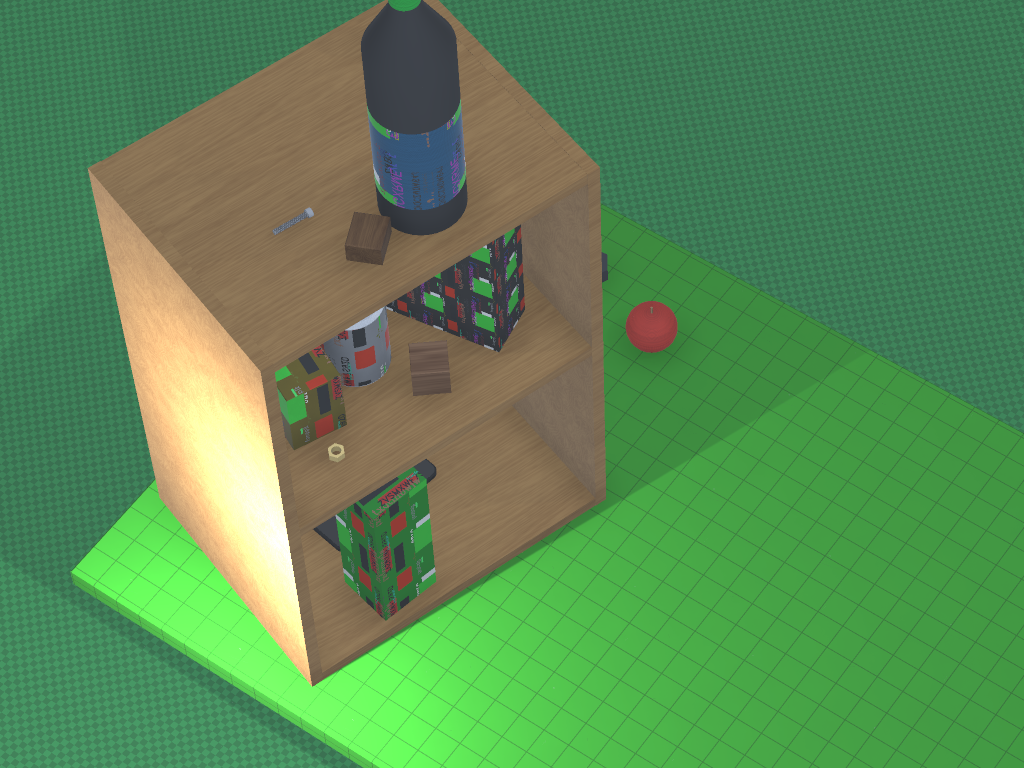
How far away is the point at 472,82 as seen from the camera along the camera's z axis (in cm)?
339.6

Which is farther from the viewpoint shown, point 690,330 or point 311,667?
point 690,330

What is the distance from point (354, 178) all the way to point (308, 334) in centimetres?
19.0

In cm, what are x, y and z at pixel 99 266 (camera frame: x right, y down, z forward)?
(-59.6, -17.0, 492.5)

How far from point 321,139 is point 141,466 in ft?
4.750

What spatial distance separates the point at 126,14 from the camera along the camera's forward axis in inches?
204.58

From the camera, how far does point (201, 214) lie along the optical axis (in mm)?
3313

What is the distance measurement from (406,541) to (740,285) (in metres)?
0.586

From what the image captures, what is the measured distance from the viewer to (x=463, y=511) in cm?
380.1

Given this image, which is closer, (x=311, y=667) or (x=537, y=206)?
(x=537, y=206)

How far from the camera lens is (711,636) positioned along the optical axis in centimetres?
371.6

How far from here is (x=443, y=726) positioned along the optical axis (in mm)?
3664

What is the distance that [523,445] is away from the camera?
3.849 metres

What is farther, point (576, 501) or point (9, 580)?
point (9, 580)

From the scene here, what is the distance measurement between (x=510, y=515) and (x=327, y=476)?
0.367 metres

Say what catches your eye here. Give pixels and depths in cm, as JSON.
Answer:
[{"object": "block", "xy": [368, 238], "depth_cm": 325.6}, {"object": "bolt", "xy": [295, 220], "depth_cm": 329.6}]

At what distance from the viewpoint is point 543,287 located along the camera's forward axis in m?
3.593

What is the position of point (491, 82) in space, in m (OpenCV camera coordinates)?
(-0.020, -0.300, 3.395)
